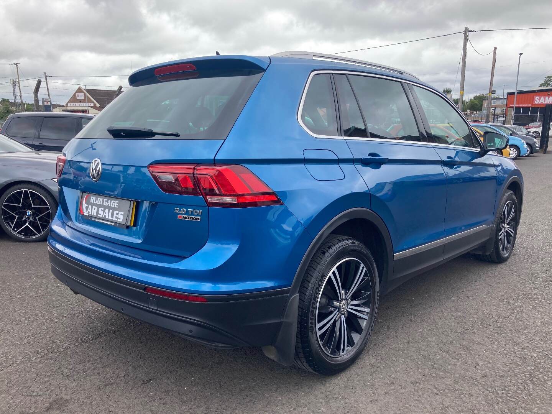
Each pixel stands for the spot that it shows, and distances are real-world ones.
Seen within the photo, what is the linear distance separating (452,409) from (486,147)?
2.60m

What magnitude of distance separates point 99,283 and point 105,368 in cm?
62

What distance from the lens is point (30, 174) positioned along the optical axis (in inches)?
209

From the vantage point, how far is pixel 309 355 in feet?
7.80

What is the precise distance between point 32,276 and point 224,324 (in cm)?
293

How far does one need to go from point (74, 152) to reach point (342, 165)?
5.18ft

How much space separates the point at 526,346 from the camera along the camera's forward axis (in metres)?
2.93

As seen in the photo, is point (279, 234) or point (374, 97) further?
point (374, 97)

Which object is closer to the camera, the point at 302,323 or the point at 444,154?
the point at 302,323

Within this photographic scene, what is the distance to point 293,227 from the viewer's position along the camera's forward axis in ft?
7.07

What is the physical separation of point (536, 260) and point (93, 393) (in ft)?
14.8

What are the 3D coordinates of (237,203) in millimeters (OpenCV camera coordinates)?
(-171, -14, 2008)

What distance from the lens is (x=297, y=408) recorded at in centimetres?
229

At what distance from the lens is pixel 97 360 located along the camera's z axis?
2.70 m

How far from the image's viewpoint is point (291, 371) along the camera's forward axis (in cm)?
265

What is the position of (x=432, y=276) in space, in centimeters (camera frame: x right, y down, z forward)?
(151, 68, 436)

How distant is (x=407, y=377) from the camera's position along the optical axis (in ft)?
8.40

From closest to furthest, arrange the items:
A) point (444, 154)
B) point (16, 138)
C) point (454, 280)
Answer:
point (444, 154) < point (454, 280) < point (16, 138)

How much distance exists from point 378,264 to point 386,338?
540 millimetres

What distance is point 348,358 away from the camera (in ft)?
8.58

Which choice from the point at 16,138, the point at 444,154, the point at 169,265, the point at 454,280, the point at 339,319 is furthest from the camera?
the point at 16,138

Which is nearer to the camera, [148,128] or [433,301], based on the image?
[148,128]

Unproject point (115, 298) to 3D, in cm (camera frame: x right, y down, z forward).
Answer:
(-81, 46, 228)
